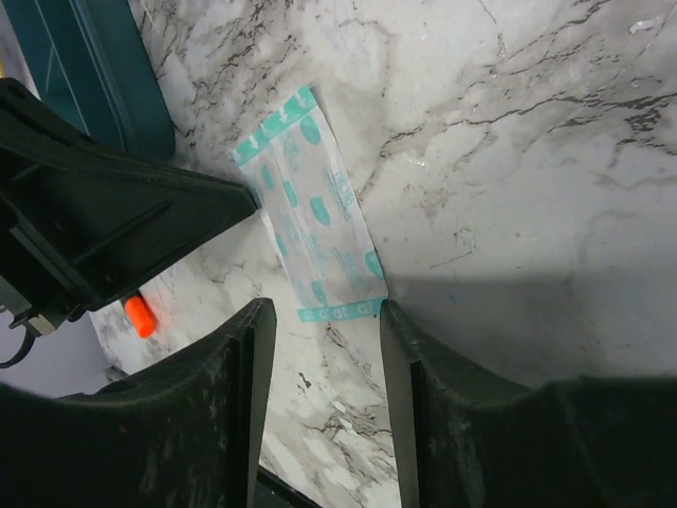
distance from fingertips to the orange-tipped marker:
30 centimeters.
